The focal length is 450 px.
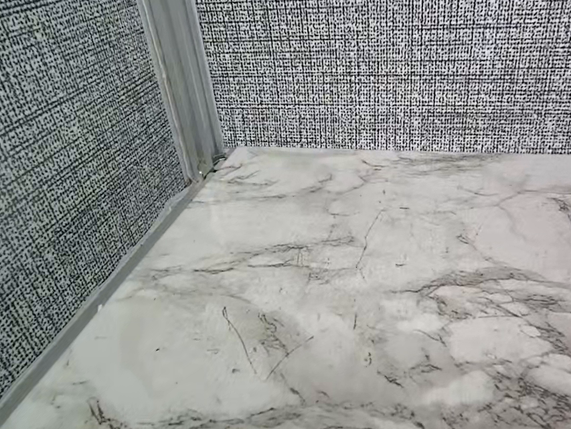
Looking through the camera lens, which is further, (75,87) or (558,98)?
(558,98)

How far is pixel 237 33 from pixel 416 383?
40.7cm

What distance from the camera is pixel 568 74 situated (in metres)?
0.426

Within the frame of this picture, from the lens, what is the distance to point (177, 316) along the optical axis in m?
0.318

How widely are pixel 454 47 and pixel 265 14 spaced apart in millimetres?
205

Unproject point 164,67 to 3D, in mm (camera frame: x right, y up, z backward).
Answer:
(-126, 149, -514)

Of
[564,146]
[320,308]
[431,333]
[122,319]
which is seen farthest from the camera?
[564,146]

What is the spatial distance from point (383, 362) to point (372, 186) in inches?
7.62

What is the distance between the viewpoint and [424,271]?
31.4cm

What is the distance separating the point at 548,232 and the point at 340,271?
0.167m

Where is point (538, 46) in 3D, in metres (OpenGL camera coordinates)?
(0.259, 0.160, -0.424)

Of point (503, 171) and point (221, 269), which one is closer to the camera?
point (221, 269)

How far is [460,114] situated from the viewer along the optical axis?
0.477m

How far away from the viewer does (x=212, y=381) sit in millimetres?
270

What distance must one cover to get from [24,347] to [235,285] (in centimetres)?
17.0

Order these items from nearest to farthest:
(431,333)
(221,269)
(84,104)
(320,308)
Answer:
(431,333) → (320,308) → (221,269) → (84,104)

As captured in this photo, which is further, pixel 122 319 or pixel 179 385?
pixel 122 319

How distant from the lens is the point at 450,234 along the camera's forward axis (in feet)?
1.129

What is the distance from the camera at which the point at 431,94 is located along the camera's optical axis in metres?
0.477

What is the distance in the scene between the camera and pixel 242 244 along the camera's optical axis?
37.4 centimetres

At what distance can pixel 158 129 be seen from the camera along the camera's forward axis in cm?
52.6

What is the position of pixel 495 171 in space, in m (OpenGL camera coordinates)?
(0.206, 0.038, -0.412)

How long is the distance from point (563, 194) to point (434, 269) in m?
0.156
